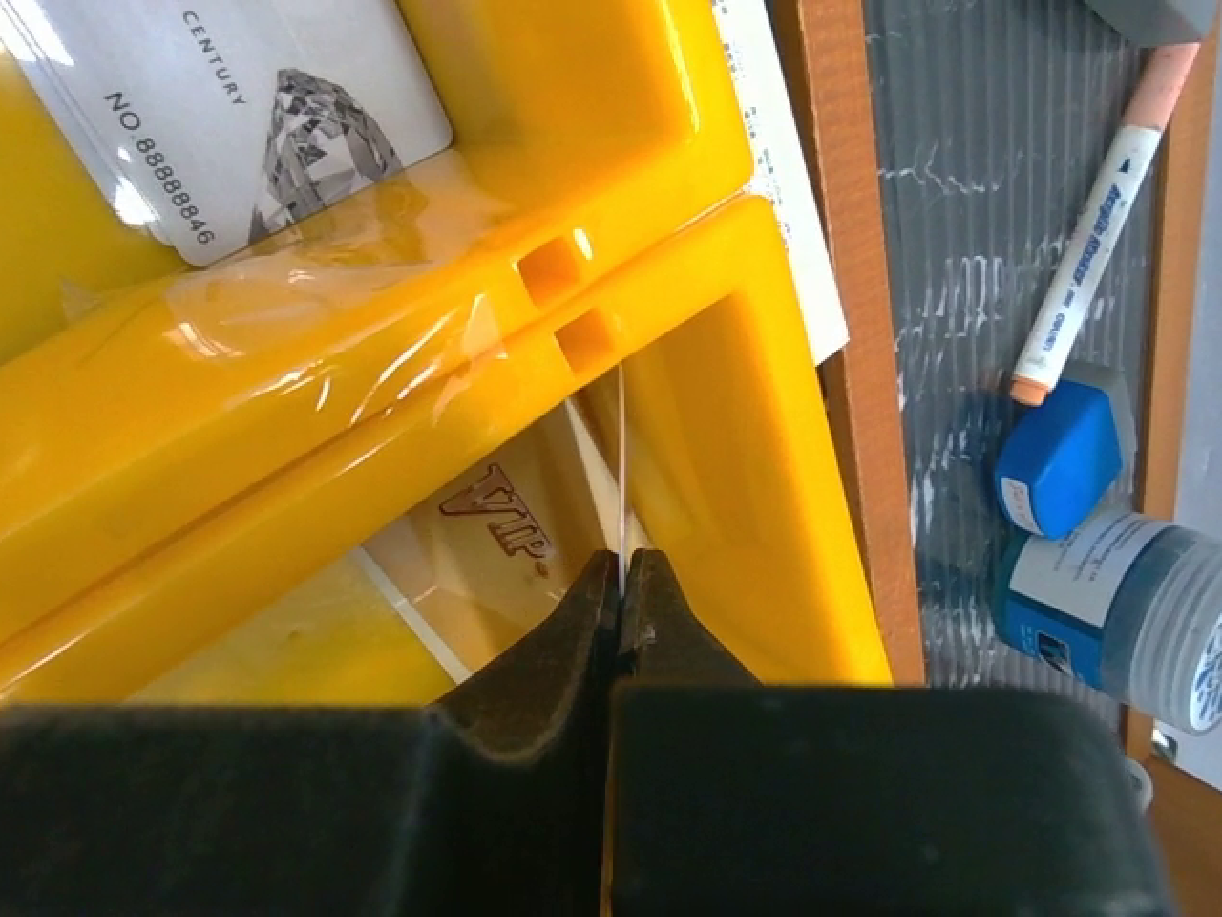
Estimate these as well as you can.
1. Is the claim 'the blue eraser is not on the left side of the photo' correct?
yes
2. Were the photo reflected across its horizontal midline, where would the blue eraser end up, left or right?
right
